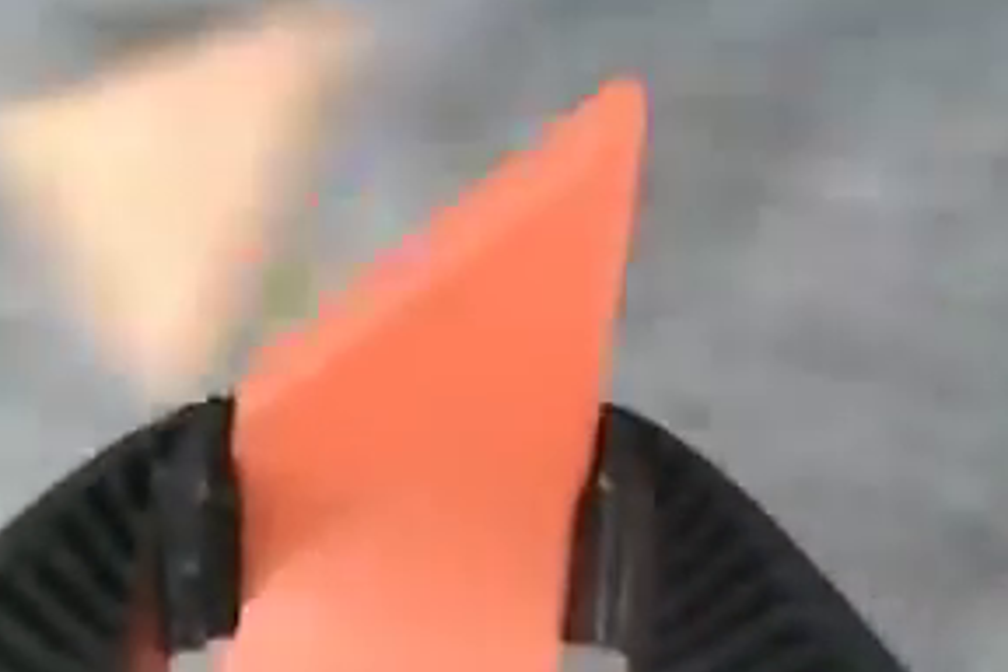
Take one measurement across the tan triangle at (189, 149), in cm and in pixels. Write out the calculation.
Real span ≈ 2.9 cm
Edges: (150, 48), (255, 319)
Span in pixels = √((255 − 150)² + (319 − 48)²) = 291 px
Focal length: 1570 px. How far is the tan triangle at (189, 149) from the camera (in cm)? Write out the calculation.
Depth = focal length × real span / span in pixels = 1570 × 2.9 / 291 = 15.6 cm
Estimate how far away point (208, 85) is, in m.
0.15
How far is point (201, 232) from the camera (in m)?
0.16
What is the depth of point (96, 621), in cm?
10.1
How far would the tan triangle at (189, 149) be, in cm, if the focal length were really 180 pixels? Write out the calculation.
Depth = focal length × real span / span in pixels = 180 × 2.9 / 291 = 1.8 cm
